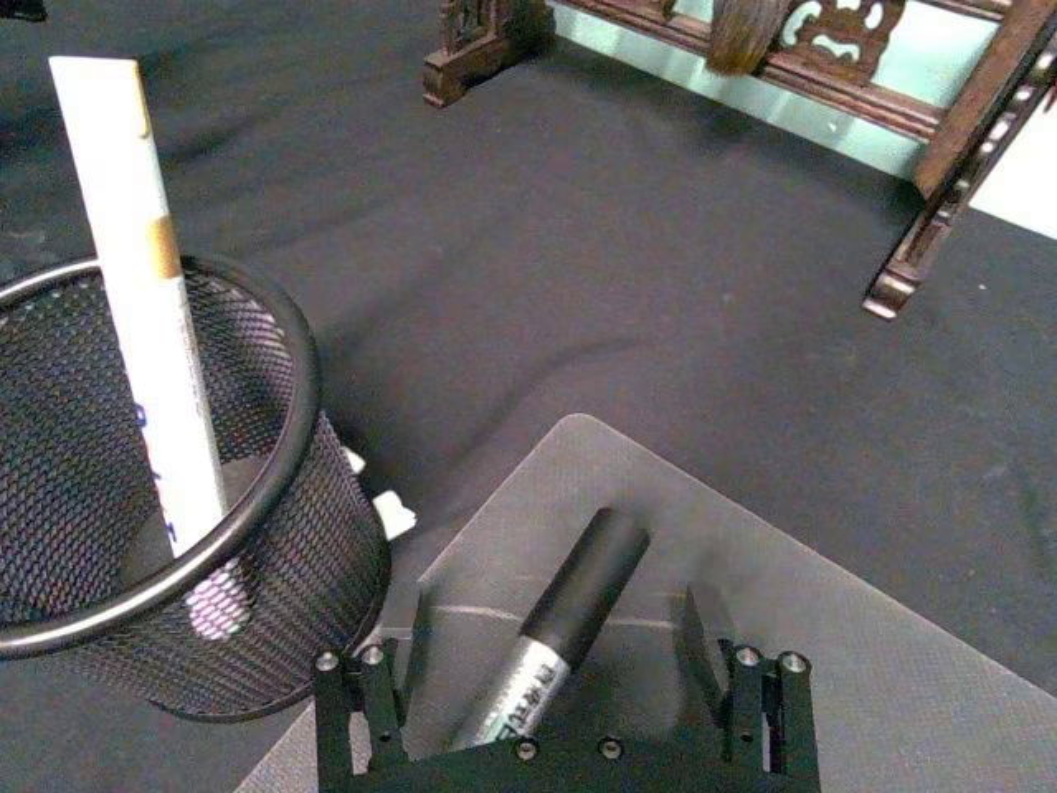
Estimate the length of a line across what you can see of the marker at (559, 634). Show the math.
Real span ≈ 2.0 cm
Endpoints: (527, 615), (588, 651)
Span in the image = √((588 - 527)² + (651 - 615)²) = 71 px
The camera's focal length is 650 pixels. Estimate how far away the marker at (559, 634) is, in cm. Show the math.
Distance from the camera = focal length · real span / span in the image = 650 · 2.0 / 71 = 18.3 cm
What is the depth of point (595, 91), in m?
0.37
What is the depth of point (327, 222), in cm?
30.2
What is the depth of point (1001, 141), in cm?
22.8
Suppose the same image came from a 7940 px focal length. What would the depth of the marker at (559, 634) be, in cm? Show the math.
Distance from the camera = focal length · real span / span in the image = 7940 · 2.0 / 71 = 223.7 cm
